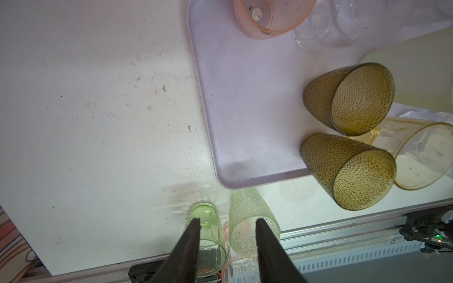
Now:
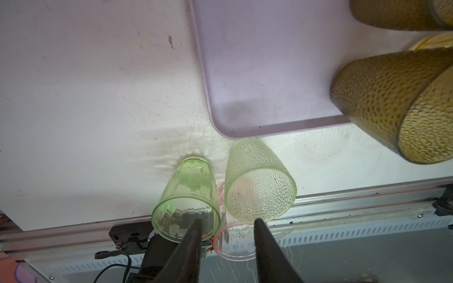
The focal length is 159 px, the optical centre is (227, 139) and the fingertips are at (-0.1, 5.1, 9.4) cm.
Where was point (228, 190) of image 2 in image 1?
[232, 232]
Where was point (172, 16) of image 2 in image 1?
[191, 114]
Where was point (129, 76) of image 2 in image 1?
[159, 150]
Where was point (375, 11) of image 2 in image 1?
[313, 109]
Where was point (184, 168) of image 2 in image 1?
[197, 214]
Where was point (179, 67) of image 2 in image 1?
[194, 142]
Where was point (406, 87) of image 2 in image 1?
[336, 161]
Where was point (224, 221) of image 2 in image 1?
[229, 256]
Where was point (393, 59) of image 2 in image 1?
[332, 141]
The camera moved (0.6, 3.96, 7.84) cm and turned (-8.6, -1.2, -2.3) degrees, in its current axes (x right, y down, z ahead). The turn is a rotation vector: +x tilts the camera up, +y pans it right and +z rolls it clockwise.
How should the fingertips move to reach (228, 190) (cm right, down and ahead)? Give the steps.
In image 1: (232, 232)
Lens distortion: small, but non-square pixels can throw off triangulation
Estimated depth ≈ 15.1 cm
Right of the camera ≈ 0.1 cm
Down from the camera ≈ 4.5 cm
From the fingertips = (right, down, depth) − fingertips = (0.1, 4.5, 15.1) − (-0.1, 5.1, 9.4) = (0.2, -0.6, 5.7) cm
Would closing now pinch that exact spot? no
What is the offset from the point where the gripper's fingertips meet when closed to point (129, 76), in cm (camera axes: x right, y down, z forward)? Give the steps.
In image 1: (159, 150)
Lens distortion: small, but non-square pixels can throw off triangulation
Estimated depth ≈ 17.5 cm
Right of the camera ≈ -10.9 cm
Down from the camera ≈ -6.5 cm
From the fingertips = (right, down, depth) − fingertips = (-10.9, -6.5, 17.5) − (-0.1, 5.1, 9.4) = (-10.8, -11.6, 8.1) cm
Would closing now pinch that exact spot? no
